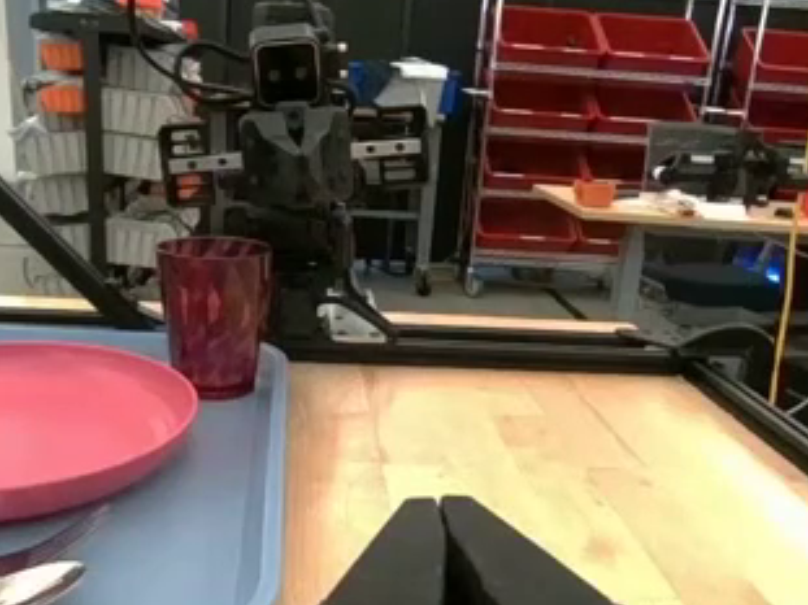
<question>For the dark red cup near [211, 268] to have a smaller x coordinate than the silver-bowled metal spoon near [22, 593], which way must the x-axis increase across the image: left or right?</question>
<answer>Left.</answer>
<question>When painting this scene from back to front, would the silver-bowled metal spoon near [22, 593] be painted after the dark red cup near [211, 268]?</question>
<answer>Yes.</answer>
<question>When shrinking the frame from the right edge only, which survives the crop longest, the silver-bowled metal spoon near [22, 593] or the dark red cup near [211, 268]?</question>
<answer>The silver-bowled metal spoon.</answer>
<question>Were the photo printed and hung upside down on a wall, which of the silver-bowled metal spoon near [22, 593] or the dark red cup near [211, 268] would be seen nearer the floor?</question>
<answer>The dark red cup.</answer>
